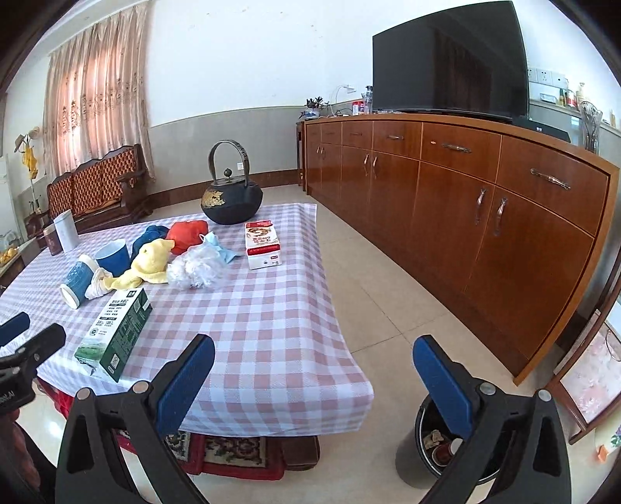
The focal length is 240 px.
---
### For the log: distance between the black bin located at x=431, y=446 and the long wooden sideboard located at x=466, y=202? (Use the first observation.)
77 centimeters

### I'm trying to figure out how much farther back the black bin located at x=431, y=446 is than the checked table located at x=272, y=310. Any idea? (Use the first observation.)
11 centimeters

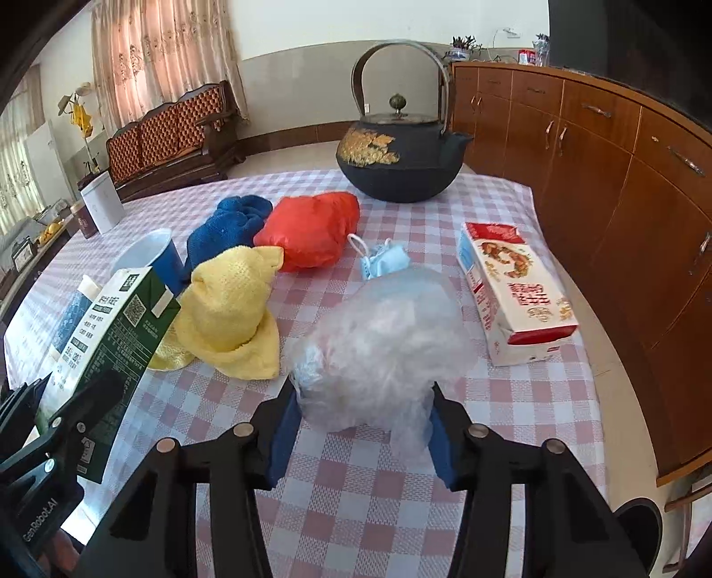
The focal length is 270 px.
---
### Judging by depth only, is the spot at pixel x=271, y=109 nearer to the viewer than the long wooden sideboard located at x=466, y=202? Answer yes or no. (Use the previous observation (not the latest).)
no

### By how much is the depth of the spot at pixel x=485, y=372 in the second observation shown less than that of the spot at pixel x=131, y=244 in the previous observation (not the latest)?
32 centimeters

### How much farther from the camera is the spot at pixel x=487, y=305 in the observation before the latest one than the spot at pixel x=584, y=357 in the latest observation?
54 centimeters

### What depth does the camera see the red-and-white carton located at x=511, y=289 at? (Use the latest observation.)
15 centimeters

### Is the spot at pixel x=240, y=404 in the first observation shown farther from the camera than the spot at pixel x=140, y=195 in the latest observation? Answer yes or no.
no

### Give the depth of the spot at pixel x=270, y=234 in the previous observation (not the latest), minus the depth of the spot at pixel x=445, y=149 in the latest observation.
15 centimeters

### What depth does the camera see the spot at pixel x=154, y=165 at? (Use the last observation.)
155 centimeters

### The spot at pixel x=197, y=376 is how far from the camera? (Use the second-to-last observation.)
9 centimeters

